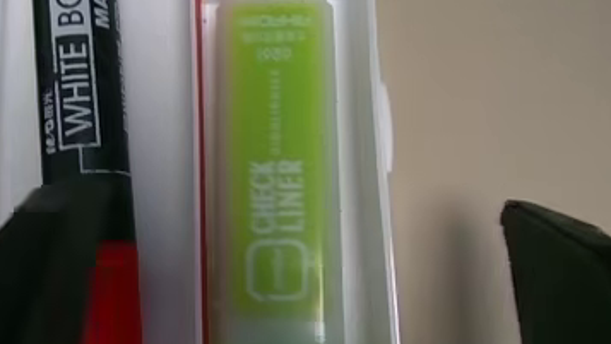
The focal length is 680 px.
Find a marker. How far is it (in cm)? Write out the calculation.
Location: (76, 9)
Endpoints: (40, 127), (125, 121)
Span in the image = √((125 - 40)² + (127 - 121)²) = 85 px
Actual span ≈ 1.7 cm
Depth = focal length × actual span / span in the image = 680 × 1.7 / 85 = 13.6 cm
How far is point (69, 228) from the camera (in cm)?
9.8
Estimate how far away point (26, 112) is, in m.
0.15
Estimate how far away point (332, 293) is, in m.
0.13
